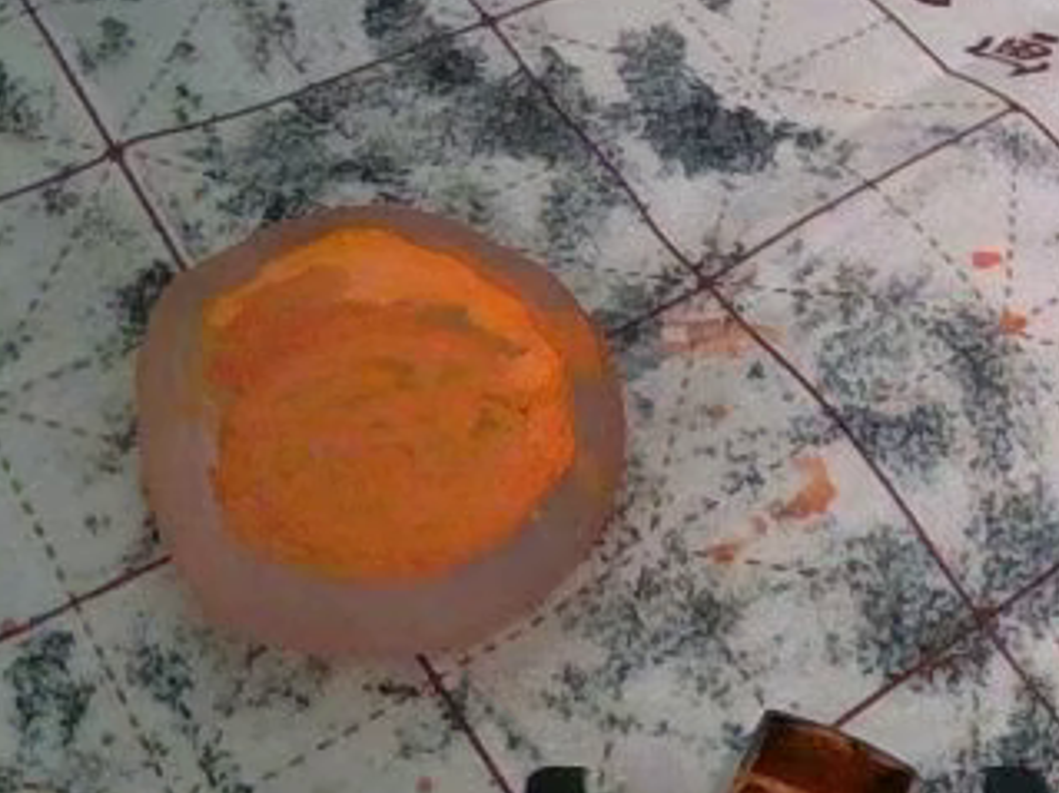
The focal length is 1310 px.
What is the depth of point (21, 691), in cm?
23.5
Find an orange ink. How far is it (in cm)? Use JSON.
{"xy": [390, 389], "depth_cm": 26.3}
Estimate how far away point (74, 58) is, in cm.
31.3
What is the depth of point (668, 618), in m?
0.256
